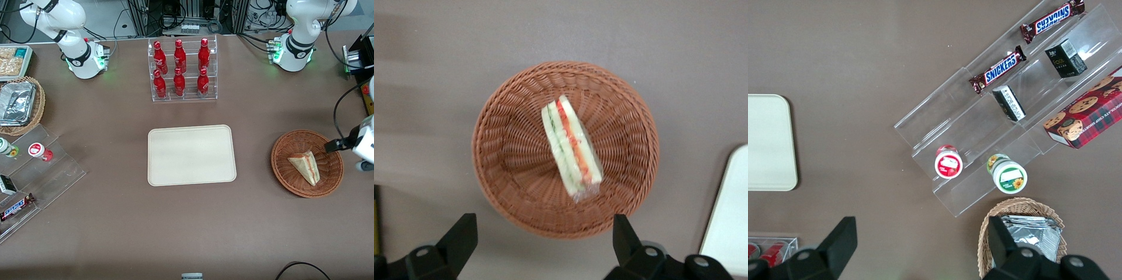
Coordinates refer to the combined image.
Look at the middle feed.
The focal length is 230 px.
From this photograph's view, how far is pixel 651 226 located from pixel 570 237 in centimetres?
16.7

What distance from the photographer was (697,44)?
36.5cm

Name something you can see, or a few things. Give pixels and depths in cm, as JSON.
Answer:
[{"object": "sandwich", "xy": [570, 145], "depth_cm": 31.2}, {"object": "basket", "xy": [509, 152], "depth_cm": 41.2}]

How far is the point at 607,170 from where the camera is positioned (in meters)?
0.405

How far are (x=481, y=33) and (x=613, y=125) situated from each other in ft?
0.863

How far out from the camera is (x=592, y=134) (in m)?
0.382

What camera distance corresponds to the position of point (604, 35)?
36.9 centimetres

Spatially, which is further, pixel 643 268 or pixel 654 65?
pixel 654 65

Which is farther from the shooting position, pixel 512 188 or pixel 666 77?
pixel 512 188

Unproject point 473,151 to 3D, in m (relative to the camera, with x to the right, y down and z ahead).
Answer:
(-0.138, 0.019, 0.368)

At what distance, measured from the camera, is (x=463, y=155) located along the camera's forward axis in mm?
428

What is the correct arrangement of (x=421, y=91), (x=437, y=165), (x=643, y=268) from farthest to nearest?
(x=437, y=165)
(x=421, y=91)
(x=643, y=268)

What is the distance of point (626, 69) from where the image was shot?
379mm

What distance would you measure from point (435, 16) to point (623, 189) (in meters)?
0.418

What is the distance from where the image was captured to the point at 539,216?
0.414 metres

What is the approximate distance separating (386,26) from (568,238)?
1.506 feet

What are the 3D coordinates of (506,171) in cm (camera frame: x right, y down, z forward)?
(-9.9, 5.6, 41.7)

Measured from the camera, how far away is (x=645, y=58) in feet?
1.227
